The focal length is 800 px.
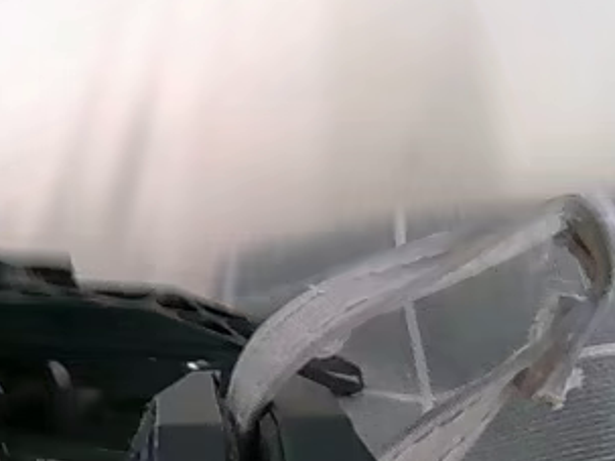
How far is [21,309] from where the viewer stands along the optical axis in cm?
14.8

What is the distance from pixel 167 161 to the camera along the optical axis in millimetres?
345

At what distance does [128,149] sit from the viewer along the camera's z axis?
360mm

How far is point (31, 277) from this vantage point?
0.164 m

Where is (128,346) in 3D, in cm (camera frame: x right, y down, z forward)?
(-3.3, 2.1, 14.6)

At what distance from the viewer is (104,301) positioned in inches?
5.89

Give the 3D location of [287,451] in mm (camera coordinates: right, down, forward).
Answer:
(-2, 20, 72)

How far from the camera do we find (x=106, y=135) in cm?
37.2

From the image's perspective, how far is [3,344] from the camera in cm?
14.8

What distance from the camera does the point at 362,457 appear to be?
7.3 cm

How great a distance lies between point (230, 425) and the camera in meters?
0.078
